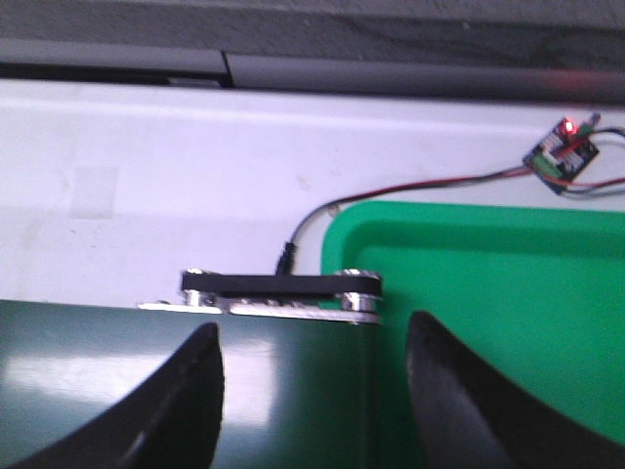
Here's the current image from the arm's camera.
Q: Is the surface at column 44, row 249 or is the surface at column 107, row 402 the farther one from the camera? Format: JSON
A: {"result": "surface at column 44, row 249"}
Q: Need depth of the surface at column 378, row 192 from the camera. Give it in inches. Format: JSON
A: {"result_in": 13.4}
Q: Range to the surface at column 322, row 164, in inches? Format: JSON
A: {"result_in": 13.9}
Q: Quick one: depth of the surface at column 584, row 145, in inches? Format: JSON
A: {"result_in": 13.6}
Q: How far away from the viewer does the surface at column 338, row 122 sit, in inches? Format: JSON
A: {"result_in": 14.4}
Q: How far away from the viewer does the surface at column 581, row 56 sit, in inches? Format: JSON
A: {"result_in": 11.8}
